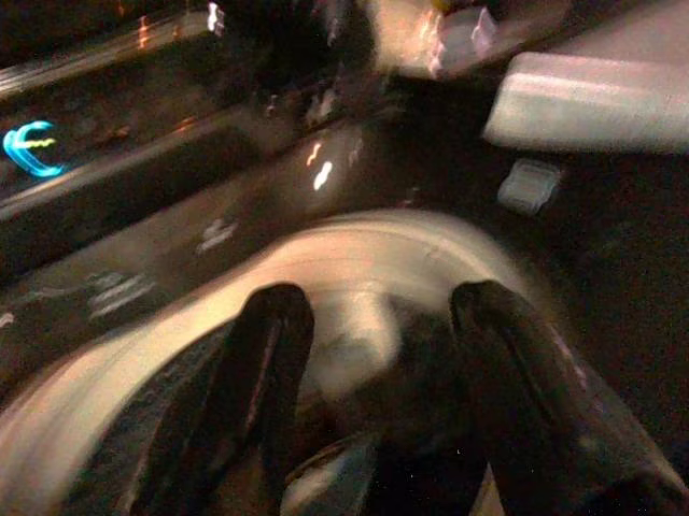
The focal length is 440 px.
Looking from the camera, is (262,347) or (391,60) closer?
(262,347)

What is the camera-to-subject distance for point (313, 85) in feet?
1.194

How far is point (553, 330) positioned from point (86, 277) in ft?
1.174

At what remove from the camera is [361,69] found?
0.377 m

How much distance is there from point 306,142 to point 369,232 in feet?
0.321

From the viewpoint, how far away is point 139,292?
0.364m

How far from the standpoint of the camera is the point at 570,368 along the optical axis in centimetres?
6.5

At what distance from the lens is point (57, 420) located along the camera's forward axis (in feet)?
1.168

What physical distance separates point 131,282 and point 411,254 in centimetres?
23.6

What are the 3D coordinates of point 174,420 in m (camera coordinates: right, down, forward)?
(-0.025, 0.023, 0.062)

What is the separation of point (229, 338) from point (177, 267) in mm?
317

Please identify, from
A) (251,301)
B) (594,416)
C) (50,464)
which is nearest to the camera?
(594,416)

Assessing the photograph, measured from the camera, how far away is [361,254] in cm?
39.5

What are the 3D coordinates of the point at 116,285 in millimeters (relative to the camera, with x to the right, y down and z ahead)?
(-188, 22, 353)

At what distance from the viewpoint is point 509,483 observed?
2.75 inches

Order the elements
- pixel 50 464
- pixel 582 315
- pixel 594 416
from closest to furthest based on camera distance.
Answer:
pixel 594 416, pixel 582 315, pixel 50 464

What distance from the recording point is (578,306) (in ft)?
0.902

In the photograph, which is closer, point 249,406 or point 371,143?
point 249,406

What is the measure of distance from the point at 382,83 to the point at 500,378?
362 millimetres

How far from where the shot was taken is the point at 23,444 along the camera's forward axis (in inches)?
13.61

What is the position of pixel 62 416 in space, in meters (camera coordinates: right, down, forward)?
(-0.235, 0.130, 0.358)
